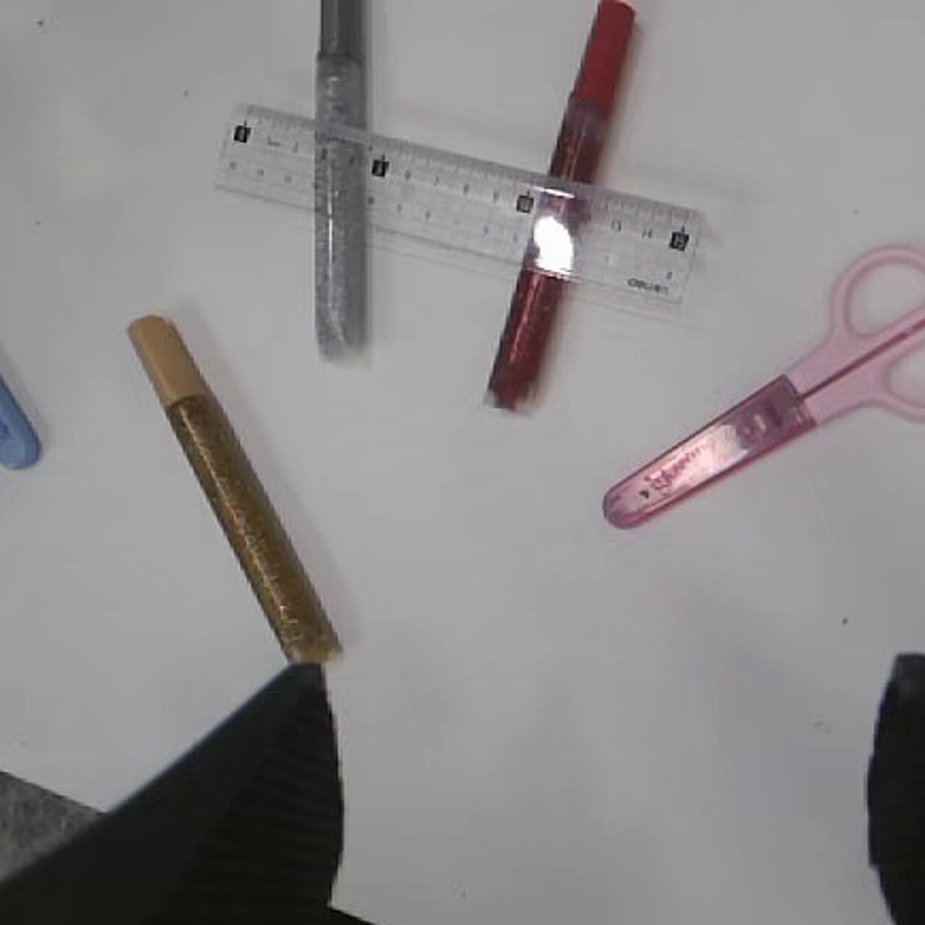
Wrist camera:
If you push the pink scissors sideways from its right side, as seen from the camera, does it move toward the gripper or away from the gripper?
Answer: Toward the gripper.
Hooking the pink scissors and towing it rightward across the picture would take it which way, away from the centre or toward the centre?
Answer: Away from the centre.
